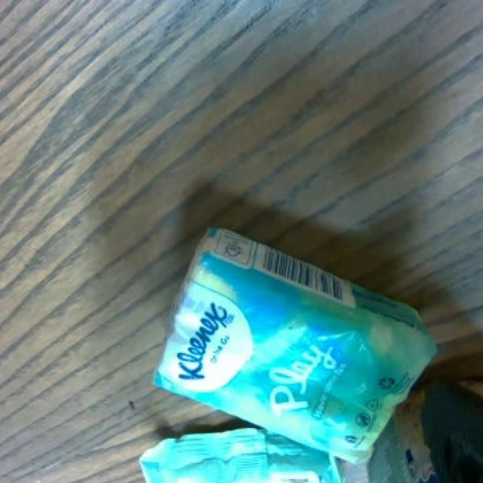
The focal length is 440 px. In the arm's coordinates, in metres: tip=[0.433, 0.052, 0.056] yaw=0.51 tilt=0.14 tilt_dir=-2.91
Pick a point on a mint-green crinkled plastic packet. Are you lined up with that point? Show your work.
Mint-green crinkled plastic packet: pixel (295, 350)
Spot straight below the gripper: (232, 315)
Offset right in the picture ≈ 0.019 m
Offset up in the picture ≈ -0.011 m
Picture right, in the arm's axes = (cos(yaw), sin(yaw)) = (cos(0.51), sin(0.51)) = (0.873, 0.488)
Picture up, in the arm's axes = (-sin(yaw), cos(yaw)) = (-0.488, 0.873)
Move = offset right × picture right + offset up × picture up = 0.019 × (0.873, 0.488) + (-0.011) × (-0.488, 0.873) = (0.022, 0.000) m
Target = tip + move = (0.433, 0.052) + (0.022, 0.000) = (0.455, 0.052) m
Length of the move = √(0.022² + 0.000²) = 0.022 m
Lined up (within 0.02 m)? 0.022 ≥ 0.02, so no
